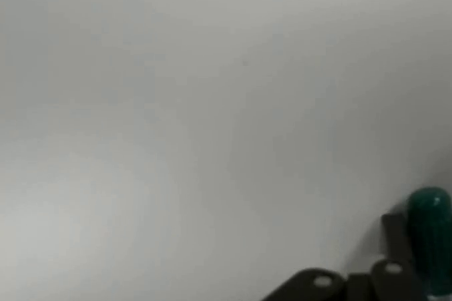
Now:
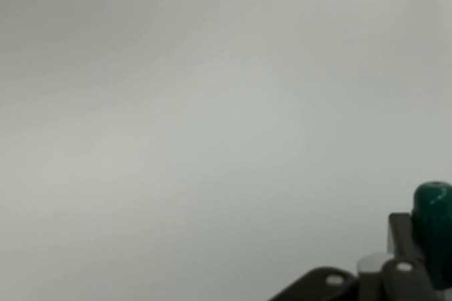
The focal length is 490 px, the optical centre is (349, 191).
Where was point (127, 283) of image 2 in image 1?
out of view
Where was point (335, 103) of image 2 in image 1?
out of view
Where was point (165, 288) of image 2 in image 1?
out of view
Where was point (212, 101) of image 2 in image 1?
out of view
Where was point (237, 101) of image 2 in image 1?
out of view
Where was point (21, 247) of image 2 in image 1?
out of view
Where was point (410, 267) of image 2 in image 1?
on the gripper
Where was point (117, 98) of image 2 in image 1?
out of view
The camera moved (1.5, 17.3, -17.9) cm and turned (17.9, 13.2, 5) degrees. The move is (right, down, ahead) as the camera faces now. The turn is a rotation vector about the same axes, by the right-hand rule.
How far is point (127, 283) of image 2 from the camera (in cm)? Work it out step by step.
Same point in image 1: out of view, so can't triangulate
Depth ≈ 31.0 cm
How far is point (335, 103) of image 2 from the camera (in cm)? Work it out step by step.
Same point in image 1: out of view, so can't triangulate
Depth ≈ 34.2 cm
